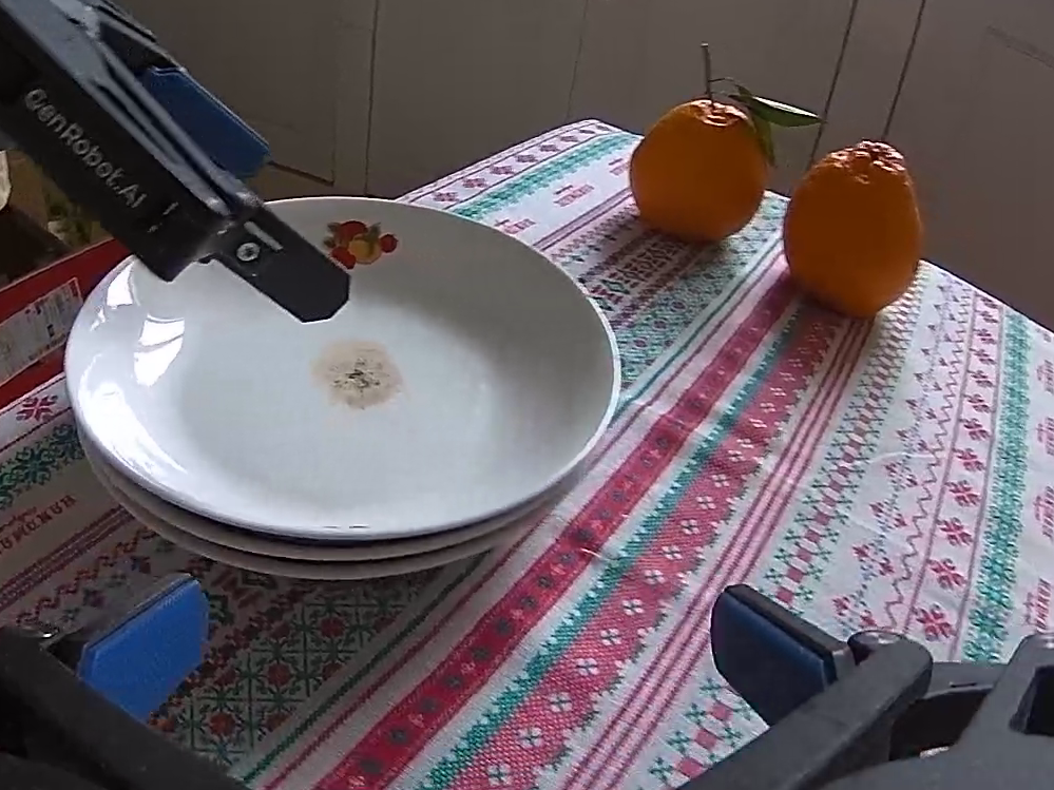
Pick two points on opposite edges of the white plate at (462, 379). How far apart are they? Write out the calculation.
Actual size ≈ 17.6 cm
Opposite edges: (65, 369), (617, 369)
Apparent size = 617 - 65 = 552 px
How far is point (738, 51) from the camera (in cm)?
93.9
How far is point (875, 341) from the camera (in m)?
0.378
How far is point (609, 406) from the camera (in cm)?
23.4
